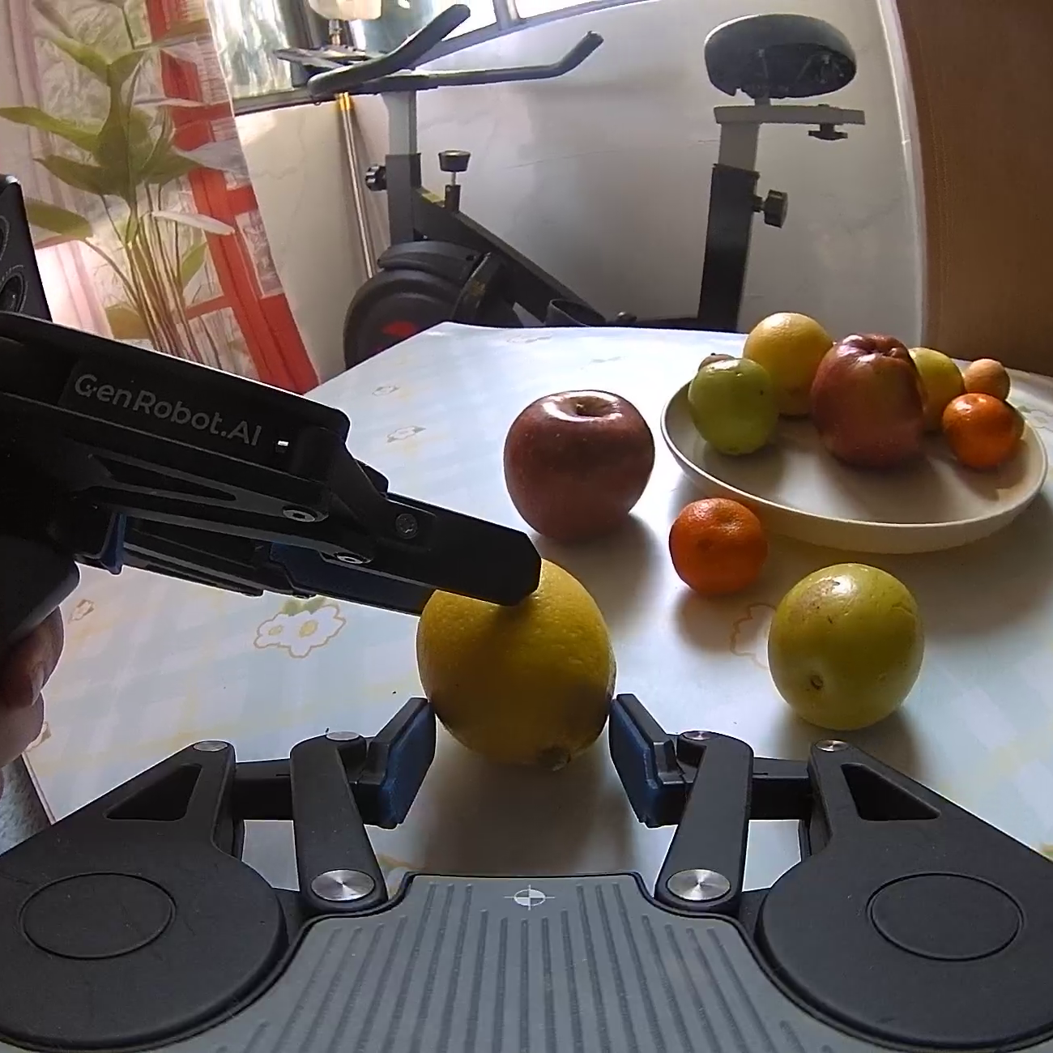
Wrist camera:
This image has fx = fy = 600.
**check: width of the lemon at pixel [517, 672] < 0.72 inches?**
No

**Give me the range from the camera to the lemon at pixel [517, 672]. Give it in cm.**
12.4 centimeters

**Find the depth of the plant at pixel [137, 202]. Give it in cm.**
59.2 centimeters

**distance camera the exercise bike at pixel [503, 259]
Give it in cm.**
93.2 centimeters

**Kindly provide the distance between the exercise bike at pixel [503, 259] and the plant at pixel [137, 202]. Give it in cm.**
60.6 centimeters

